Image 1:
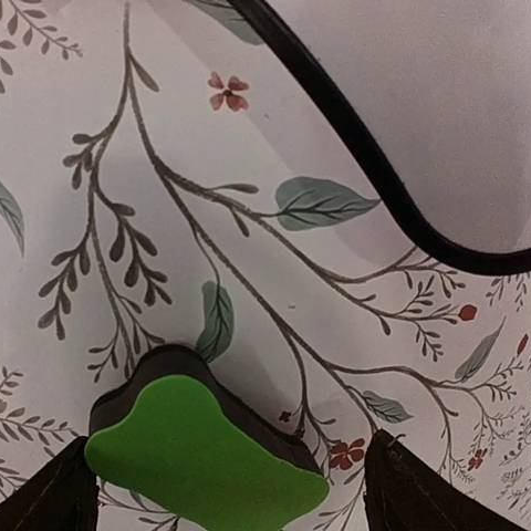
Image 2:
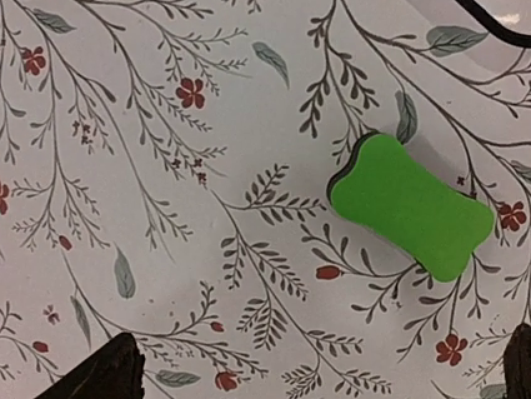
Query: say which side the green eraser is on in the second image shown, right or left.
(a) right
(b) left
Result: a
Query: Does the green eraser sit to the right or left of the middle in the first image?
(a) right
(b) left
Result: b
